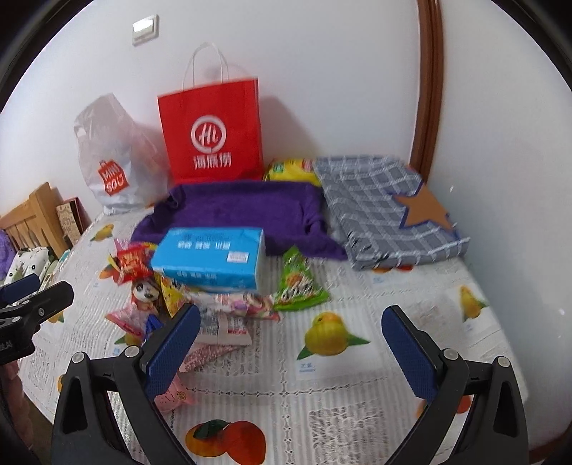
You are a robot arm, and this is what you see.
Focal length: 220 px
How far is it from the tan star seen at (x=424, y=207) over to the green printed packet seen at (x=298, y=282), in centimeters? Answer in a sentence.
The distance from the tan star seen at (x=424, y=207) to the green printed packet seen at (x=298, y=282) is 33.4 cm.
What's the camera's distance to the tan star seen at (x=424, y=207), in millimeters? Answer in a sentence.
In this image, the depth of the tan star seen at (x=424, y=207) is roughly 406 mm.
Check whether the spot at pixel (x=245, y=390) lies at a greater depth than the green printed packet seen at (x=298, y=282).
no
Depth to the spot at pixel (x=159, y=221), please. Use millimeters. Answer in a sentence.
The spot at pixel (x=159, y=221) has a depth from the camera of 397 mm.
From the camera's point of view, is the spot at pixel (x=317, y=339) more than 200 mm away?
yes
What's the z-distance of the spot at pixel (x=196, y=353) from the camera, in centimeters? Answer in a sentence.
From the viewpoint of this photo, the spot at pixel (x=196, y=353) is 20.2 cm away.
